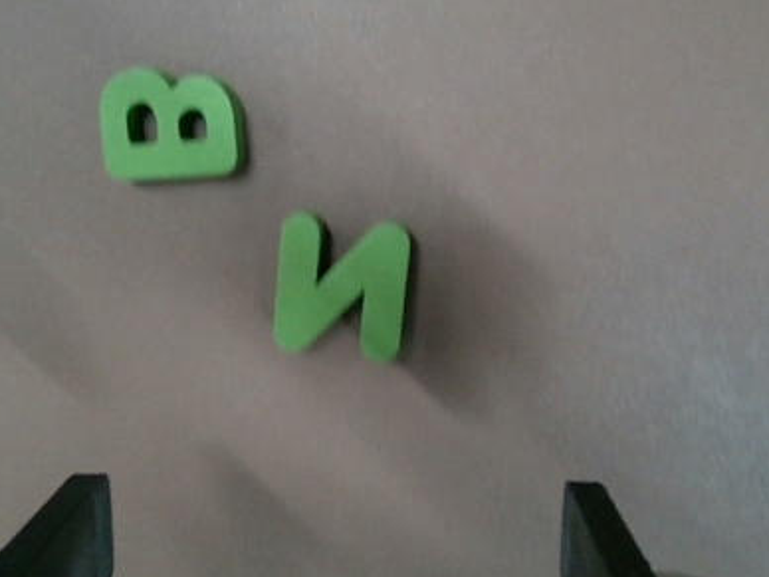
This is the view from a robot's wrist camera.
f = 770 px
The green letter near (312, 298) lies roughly 5 centimeters from the fingertips.
